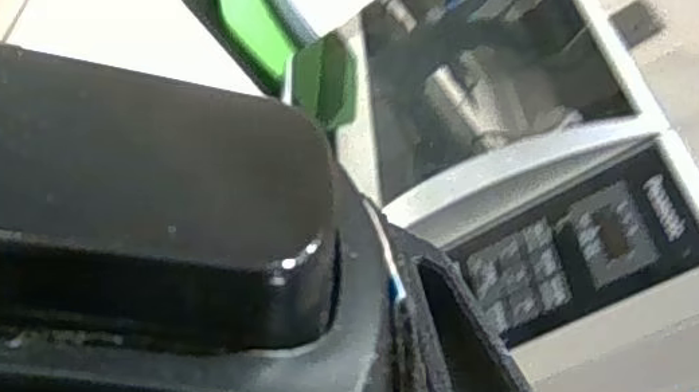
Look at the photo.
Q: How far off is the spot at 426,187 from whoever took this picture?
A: 55.0 centimetres
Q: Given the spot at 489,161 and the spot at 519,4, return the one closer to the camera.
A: the spot at 489,161
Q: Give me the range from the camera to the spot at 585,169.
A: 51.4 centimetres
